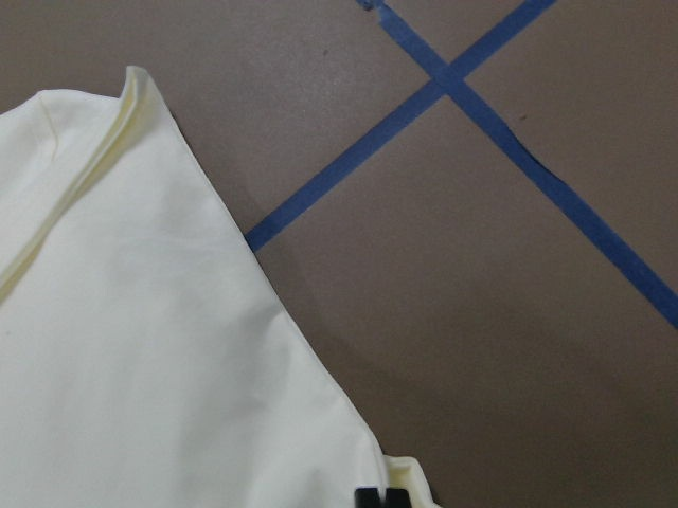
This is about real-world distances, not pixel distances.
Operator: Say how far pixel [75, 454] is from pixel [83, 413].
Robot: Between pixel [75, 454] and pixel [83, 413], the distance is 0.7 inches.
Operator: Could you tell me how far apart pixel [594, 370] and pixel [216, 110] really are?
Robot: distance from pixel [594, 370] to pixel [216, 110] is roughly 8.4 inches
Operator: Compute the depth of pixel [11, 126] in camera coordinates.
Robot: The distance from the camera to pixel [11, 126] is 10.6 inches.
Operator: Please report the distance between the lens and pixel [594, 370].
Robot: Pixel [594, 370] lies at roughly 7.9 inches from the camera.
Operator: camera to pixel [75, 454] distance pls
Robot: The distance from the camera to pixel [75, 454] comes out to 8.8 inches.
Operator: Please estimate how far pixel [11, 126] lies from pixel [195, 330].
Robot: distance from pixel [11, 126] to pixel [195, 330] is roughly 6.5 inches
